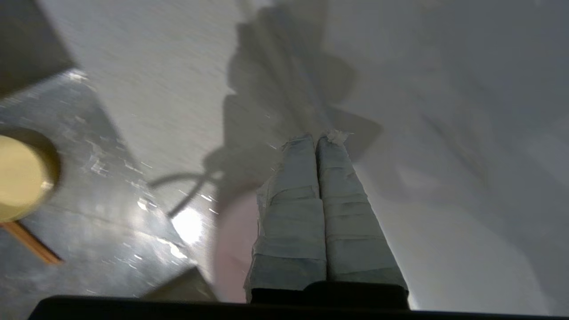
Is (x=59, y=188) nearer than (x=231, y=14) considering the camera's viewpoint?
No

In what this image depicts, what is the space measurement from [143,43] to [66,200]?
0.336 meters

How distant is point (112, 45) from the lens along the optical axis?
0.917 ft

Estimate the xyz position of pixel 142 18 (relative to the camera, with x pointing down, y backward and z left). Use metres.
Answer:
(-0.143, -0.286, 0.144)

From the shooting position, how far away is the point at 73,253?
1.537ft

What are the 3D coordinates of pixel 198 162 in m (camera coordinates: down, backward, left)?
(0.002, -0.278, 0.085)

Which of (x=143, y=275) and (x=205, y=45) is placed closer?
(x=205, y=45)

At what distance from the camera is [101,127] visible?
1.560ft

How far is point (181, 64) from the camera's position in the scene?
289mm

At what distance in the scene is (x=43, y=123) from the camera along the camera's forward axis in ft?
1.476

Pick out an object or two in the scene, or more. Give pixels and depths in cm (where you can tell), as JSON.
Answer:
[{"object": "pale counter", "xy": [444, 222]}, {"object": "bowl", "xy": [18, 178]}, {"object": "blurred pale-pink dish", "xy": [231, 248]}, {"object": "chopstick", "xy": [30, 242], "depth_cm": 45.4}]

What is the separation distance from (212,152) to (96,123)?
31.7 centimetres

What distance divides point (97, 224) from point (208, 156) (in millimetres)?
332

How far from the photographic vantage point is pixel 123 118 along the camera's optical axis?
277mm

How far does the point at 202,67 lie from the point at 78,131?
31.5 cm

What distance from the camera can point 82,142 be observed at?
0.468m

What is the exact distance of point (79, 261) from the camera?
471mm
